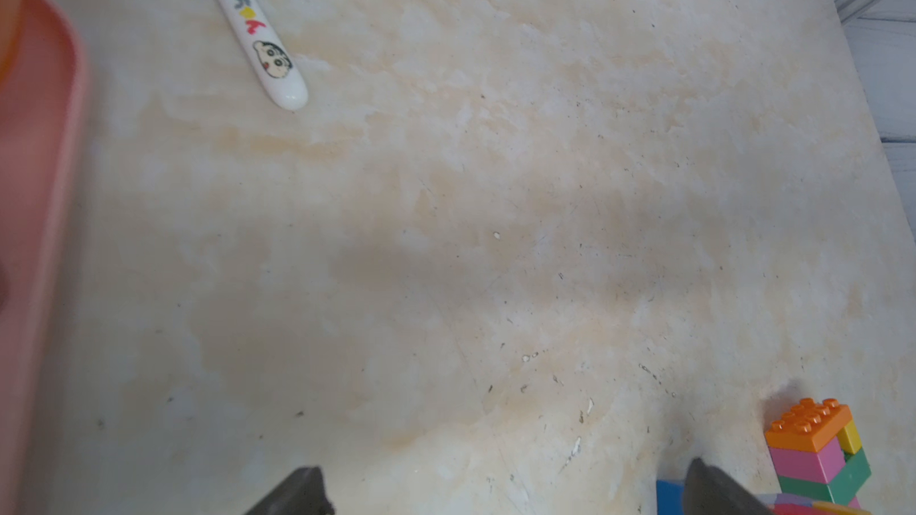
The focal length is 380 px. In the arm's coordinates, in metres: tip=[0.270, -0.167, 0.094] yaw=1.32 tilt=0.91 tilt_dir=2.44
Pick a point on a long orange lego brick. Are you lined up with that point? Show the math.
Long orange lego brick: at (811, 422)
Going straight down, the gripper lands at: (401, 444)
Gap right in the picture ≈ 0.283 m
Gap up in the picture ≈ 0.001 m
Picture right, in the arm's axes = (cos(yaw), sin(yaw)) = (cos(1.32), sin(1.32)) = (0.248, 0.969)
Picture up, in the arm's axes = (-sin(yaw), cos(yaw)) = (-0.969, 0.248)
Move = gap right × picture right + gap up × picture up = 0.283 × (0.248, 0.969) + 0.001 × (-0.969, 0.248) = (0.069, 0.274) m
Goal = tip + move = (0.270, -0.167) + (0.069, 0.274) = (0.339, 0.107) m
Distance to move = √(0.069² + 0.274²) = 0.283 m
Lined up (within 0.02 m)? 0.283 ≥ 0.02, so no
